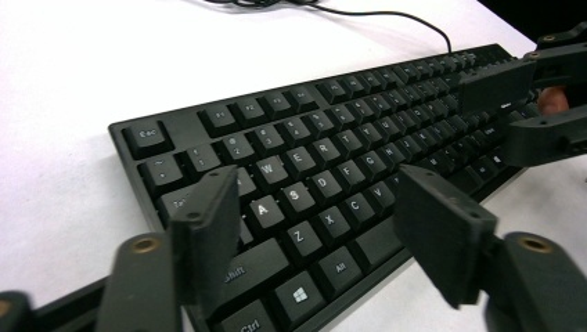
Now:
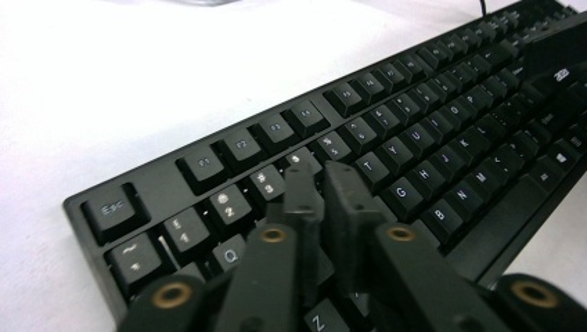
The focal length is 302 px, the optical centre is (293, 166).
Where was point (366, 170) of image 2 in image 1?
[344, 142]
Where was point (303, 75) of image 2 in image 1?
[300, 75]
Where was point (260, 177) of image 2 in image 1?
[262, 132]
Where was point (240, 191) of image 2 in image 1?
[246, 139]
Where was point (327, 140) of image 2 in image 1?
[316, 116]
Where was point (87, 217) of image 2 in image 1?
[127, 138]
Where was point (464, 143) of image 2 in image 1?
[423, 136]
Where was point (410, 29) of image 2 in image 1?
[389, 55]
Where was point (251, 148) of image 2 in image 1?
[257, 111]
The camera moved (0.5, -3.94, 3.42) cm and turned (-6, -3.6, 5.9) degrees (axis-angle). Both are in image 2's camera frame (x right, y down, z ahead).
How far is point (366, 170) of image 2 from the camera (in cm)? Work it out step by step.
Match in image 1: (344, 142)
Lens distortion: small
Without the rotation = (344, 142) rotated by (6, 3.6, -5.9) degrees = (360, 103)
Disparity in y = 103 - 170 = -67 px
Pixels from centre = 103 - 166 = -63 px
Depth = (focal length * move down - pixels from centre * move ahead) / disparity = (302 * (-3.94) - (-63) * 3.42) / (-67) = (-1189.88 - (-215.46)) / (-67) = -974.42 / (-67) = 14.5 cm
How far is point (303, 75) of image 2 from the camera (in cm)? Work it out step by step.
Match in image 1: (300, 75)
Lens distortion: small
Without the rotation = (300, 75) rotated by (6, 3.6, -5.9) degrees = (308, 38)
Disparity in y = 38 - 75 = -37 px
Pixels from centre = 38 - 166 = -128 px
Depth = (focal length * move down - pixels from centre * move ahead) / disparity = (302 * (-3.94) - (-128) * 3.42) / (-37) = (-1189.88 - (-437.76)) / (-37) = -752.12 / (-37) = 20.3 cm
